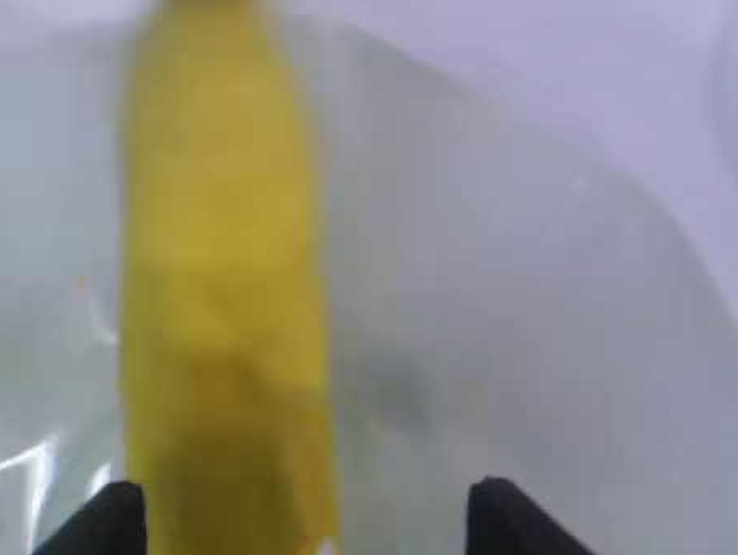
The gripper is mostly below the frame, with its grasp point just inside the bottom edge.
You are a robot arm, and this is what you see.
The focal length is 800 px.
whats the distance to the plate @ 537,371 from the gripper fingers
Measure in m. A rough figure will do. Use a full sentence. The plate @ 537,371 sits 0.11 m from the gripper's fingertips.
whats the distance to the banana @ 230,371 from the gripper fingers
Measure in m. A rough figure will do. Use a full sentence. The banana @ 230,371 sits 0.06 m from the gripper's fingertips.
